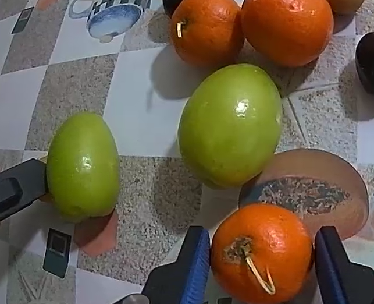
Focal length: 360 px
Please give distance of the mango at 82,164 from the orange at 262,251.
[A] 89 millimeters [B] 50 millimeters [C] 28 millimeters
A
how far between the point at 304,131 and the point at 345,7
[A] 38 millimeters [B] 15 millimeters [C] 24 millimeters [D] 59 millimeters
D
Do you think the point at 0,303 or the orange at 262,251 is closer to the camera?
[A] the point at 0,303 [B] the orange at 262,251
B
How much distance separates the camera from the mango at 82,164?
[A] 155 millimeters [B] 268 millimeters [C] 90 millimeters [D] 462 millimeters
A
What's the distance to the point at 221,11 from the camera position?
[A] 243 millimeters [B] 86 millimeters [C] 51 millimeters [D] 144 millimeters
D
